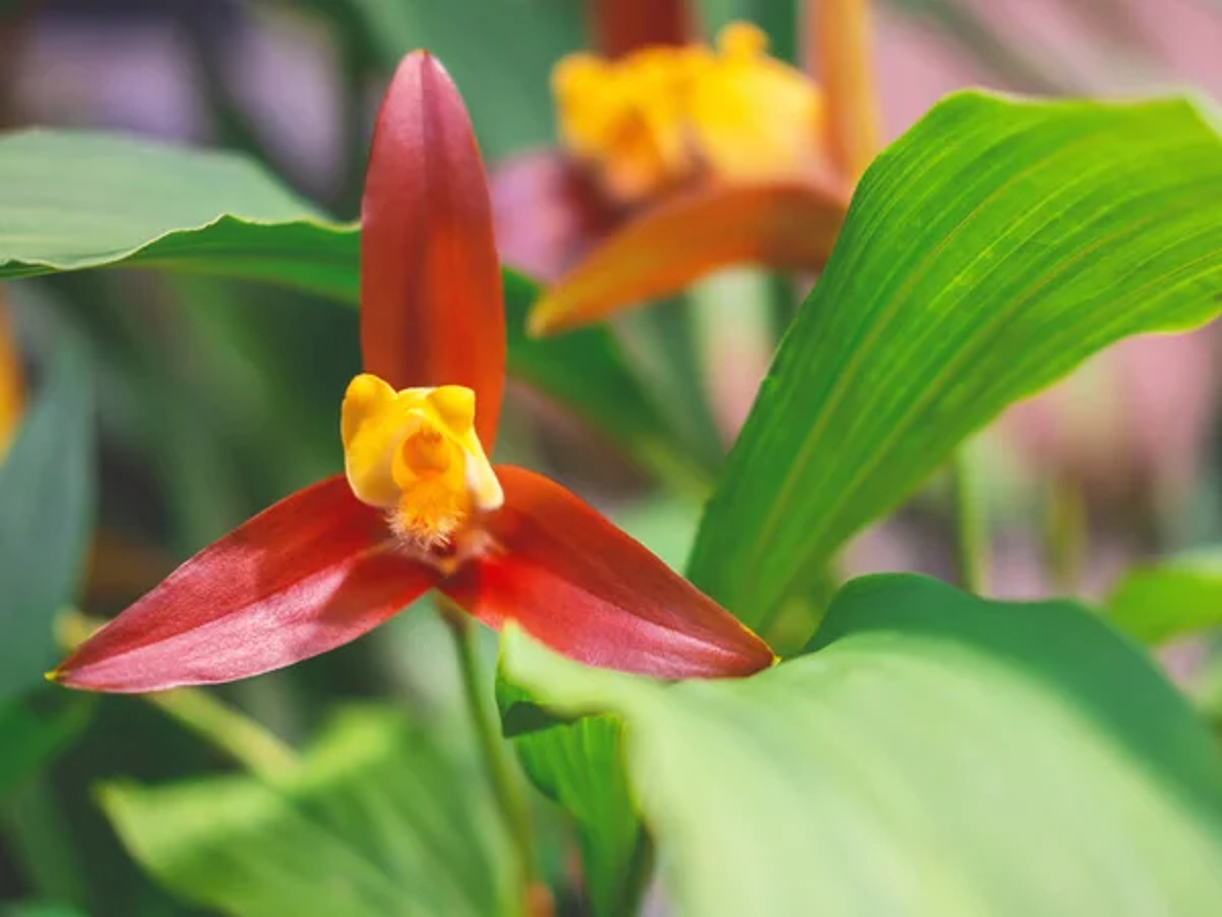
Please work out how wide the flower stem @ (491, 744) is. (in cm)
0.3 centimetres
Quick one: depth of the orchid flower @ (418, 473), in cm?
23.0 centimetres
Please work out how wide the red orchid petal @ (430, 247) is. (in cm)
1.6 centimetres
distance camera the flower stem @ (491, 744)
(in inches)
10.2 inches
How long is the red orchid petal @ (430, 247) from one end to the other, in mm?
49 millimetres
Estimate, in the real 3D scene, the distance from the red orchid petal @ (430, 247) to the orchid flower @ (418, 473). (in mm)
28 millimetres
